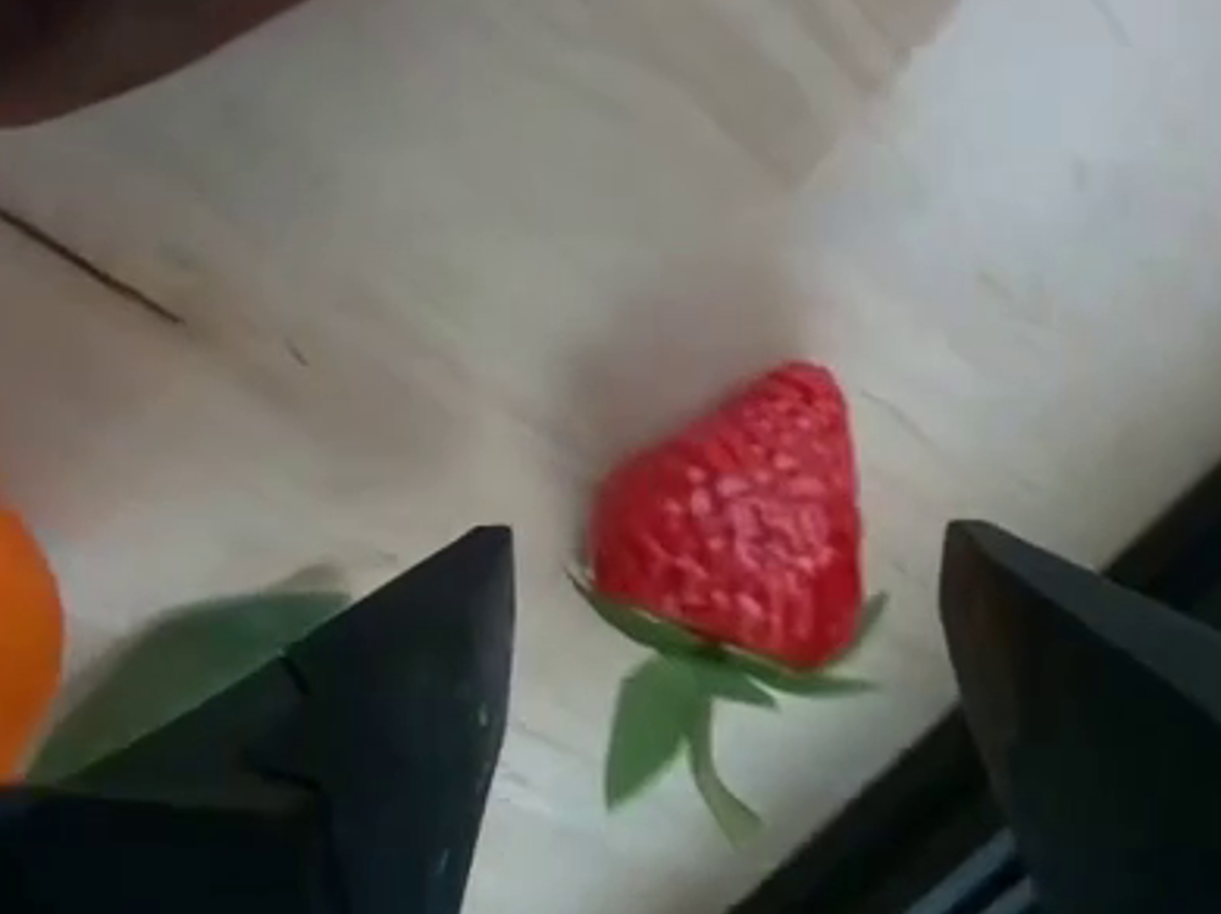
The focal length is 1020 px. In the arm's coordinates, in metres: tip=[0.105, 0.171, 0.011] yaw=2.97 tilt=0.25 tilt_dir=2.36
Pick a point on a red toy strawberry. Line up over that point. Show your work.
Red toy strawberry: at (727, 518)
Going straight down, the gripper lands at: (752, 578)
Error right in the image: about -0.003 m
Error up in the image: about 0.008 m
Image right, in the arm's axes = (cos(yaw), sin(yaw)) = (cos(2.97), sin(2.97)) = (-0.985, 0.171)
Image up, in the arm's axes = (-sin(yaw), cos(yaw)) = (-0.171, -0.985)
Move = error right * image right + error up * image up = -0.003 * (-0.985, 0.171) + 0.008 * (-0.171, -0.985) = (0.002, -0.008) m
New position = tip + move = (0.105, 0.171) + (0.002, -0.008) = (0.107, 0.163) m
Length of the move = sqrt(0.002^2 + (-0.008)^2) = 0.008 m
Lined up before the move (within 0.02 m)? 0.008 < 0.02, so yes
